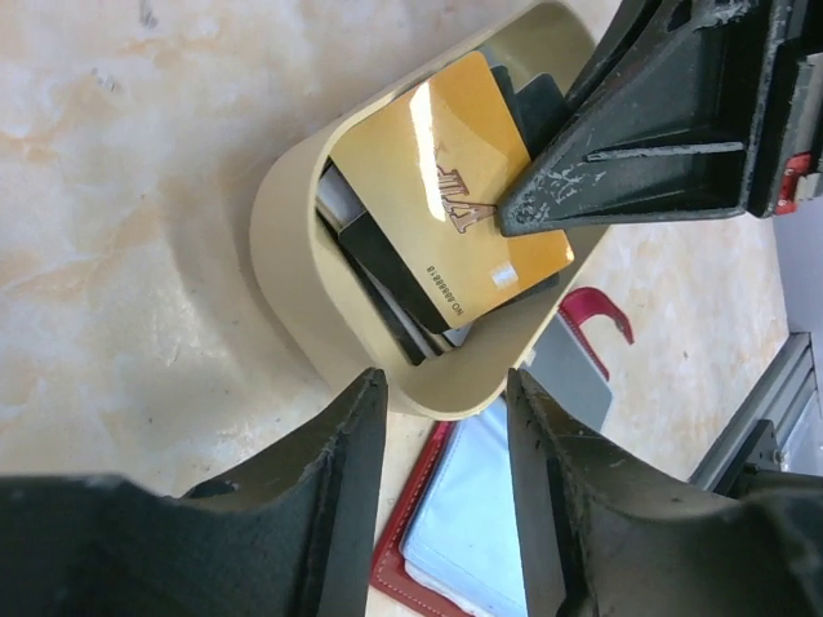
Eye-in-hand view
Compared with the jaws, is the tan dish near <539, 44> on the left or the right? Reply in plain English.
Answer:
I'm going with right.
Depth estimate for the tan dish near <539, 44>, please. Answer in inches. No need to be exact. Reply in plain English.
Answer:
The tan dish near <539, 44> sits about 10 inches away.
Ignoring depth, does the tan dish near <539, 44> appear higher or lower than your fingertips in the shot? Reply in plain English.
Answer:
The tan dish near <539, 44> is higher in the shot.
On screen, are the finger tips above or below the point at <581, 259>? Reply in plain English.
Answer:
The finger tips appear below the point at <581, 259> in the camera image.
